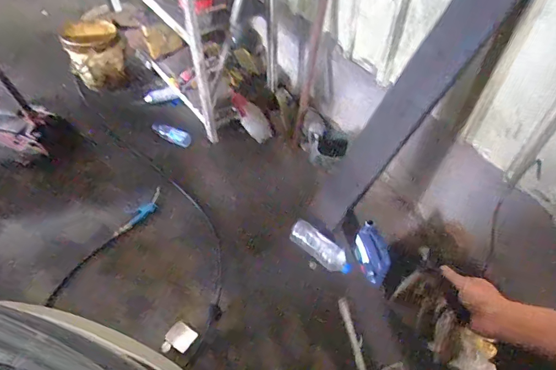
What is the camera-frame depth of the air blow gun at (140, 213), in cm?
177.2
